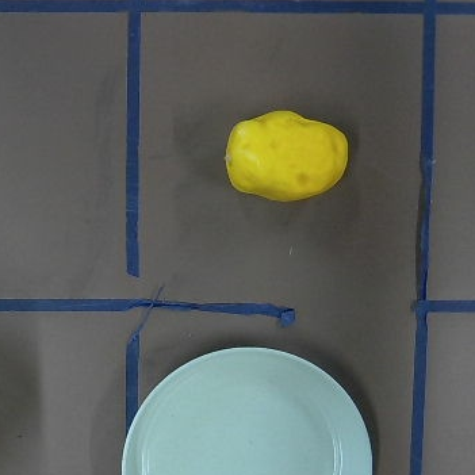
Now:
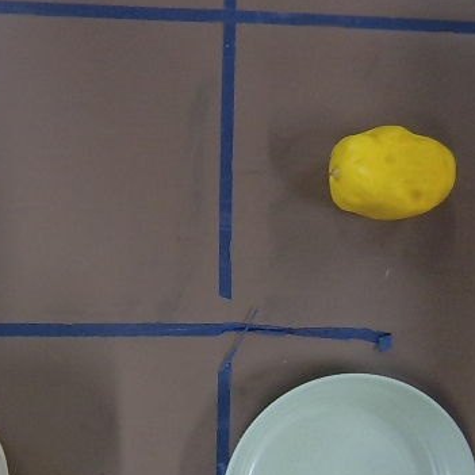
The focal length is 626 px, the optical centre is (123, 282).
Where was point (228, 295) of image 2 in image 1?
[135, 273]
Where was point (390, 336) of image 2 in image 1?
[293, 311]
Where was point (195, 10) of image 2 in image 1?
[102, 0]
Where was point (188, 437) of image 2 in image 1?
[99, 405]
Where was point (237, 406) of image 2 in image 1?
[144, 376]
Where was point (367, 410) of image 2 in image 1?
[266, 381]
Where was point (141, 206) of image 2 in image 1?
[52, 190]
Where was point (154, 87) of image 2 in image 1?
[63, 76]
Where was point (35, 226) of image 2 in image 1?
out of view
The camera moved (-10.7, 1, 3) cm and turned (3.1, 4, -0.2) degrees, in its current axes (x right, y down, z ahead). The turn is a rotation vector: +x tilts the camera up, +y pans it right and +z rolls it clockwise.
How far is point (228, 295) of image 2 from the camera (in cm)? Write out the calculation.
In image 1: (135, 273)
Lens distortion: small
Corrected for the turn = (135, 273) rotated by (-3.1, -4, 0.2) degrees = (91, 307)
Shift in x = 91 - 228 = -137 px
Pixels from centre = 91 - 123 = -32 px
Depth = (focal length * move right - pixels from centre * move ahead) / shift = (626 * (-10.7) - (-32) * 3) / (-137) = (-6698.2 - (-96)) / (-137) = -6602.2 / (-137) = 48.2 cm
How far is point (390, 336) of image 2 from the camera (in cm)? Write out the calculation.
In image 1: (293, 311)
Lens distortion: small
Corrected for the turn = (293, 311) rotated by (-3.1, -4, 0.2) degrees = (247, 345)
Shift in x = 247 - 390 = -143 px
Pixels from centre = 247 - 123 = 124 px
Depth = (focal length * move right - pixels from centre * move ahead) / shift = (626 * (-10.7) - 124 * 3) / (-143) = (-6698.2 - 372) / (-143) = -7070.2 / (-143) = 49.4 cm
